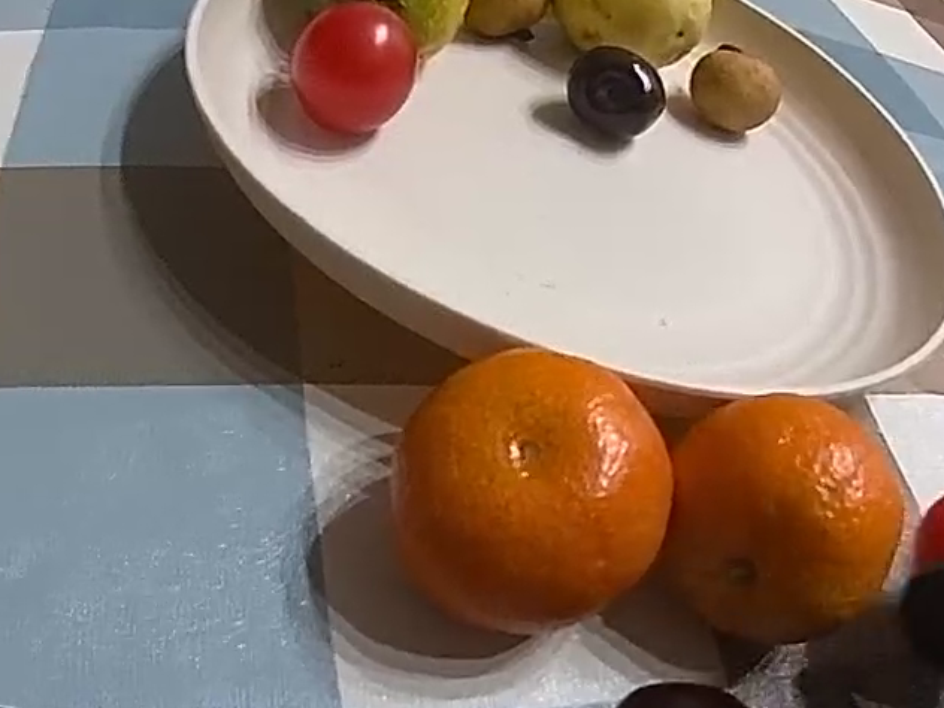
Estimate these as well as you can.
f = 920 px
**Moving the red tomato seen at <351, 64> only sideways to close the gap with the orange seen at <533, 469>, does it go left or right?**
right

**Which way, rightward or leftward in the camera's view, must the orange seen at <533, 469> be slid to knock into the red tomato seen at <351, 64>?**
leftward

**If a portrait-mode effect kept the foreground crisp and blurred the background, which of the red tomato seen at <351, 64> or the orange seen at <533, 469> would end up sharper?**
the orange

**Would a camera move just long enough to touch the orange seen at <533, 469> be too short to touch the red tomato seen at <351, 64>?**
yes

